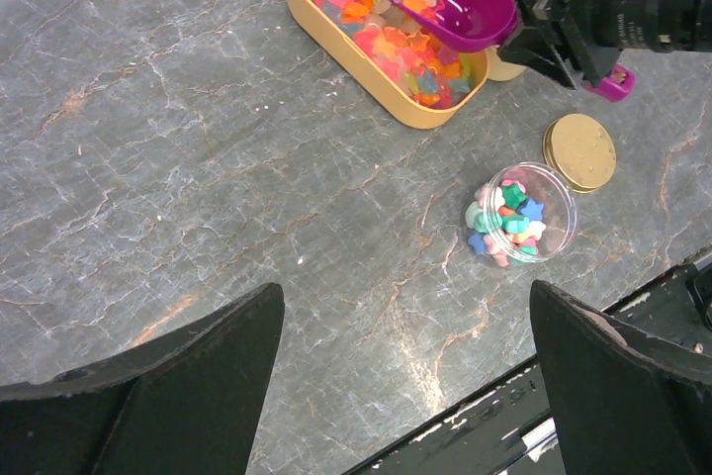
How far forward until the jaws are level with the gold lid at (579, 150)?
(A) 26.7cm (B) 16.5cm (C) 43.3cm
A
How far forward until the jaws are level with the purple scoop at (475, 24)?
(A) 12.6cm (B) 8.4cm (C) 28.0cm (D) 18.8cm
C
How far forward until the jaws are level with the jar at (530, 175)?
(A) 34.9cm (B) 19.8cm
B
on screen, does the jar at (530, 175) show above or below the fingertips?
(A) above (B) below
A
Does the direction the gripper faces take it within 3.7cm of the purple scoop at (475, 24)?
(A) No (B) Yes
A
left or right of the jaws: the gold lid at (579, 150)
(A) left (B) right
B
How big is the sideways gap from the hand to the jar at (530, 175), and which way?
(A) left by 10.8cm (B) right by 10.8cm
B
